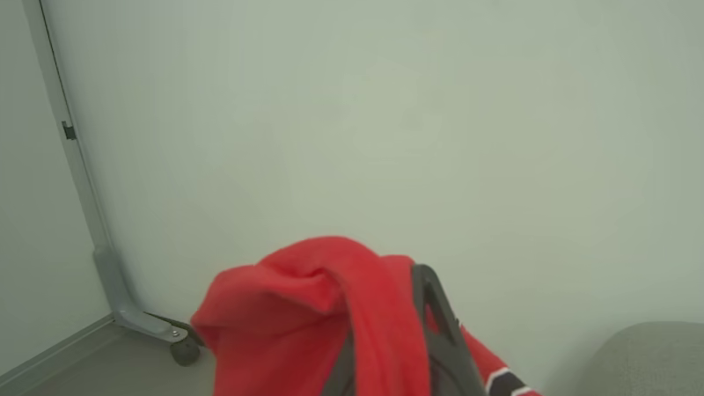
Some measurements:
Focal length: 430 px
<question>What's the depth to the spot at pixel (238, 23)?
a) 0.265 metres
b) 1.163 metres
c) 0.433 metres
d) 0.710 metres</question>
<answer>d</answer>
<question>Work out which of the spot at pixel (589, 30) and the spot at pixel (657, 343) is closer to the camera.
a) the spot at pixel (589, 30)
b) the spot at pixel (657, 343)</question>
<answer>b</answer>
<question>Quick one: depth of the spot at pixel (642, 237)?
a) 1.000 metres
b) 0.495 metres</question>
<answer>b</answer>
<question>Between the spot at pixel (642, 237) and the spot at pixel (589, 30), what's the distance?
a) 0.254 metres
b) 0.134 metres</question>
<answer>a</answer>
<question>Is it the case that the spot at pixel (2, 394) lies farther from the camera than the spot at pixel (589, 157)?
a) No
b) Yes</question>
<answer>b</answer>
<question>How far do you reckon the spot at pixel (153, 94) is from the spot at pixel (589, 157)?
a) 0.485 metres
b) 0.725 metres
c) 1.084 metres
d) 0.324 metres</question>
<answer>b</answer>
